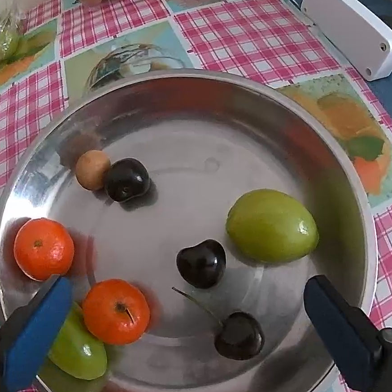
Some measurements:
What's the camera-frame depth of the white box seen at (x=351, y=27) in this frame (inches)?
7.0
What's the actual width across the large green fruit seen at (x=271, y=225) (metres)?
0.043
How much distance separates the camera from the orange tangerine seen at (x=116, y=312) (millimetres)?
130
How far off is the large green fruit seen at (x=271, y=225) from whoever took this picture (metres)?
0.132
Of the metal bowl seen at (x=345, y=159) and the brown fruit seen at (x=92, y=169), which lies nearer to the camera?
metal bowl
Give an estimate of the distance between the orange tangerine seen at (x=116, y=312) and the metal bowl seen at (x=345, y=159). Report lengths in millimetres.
150
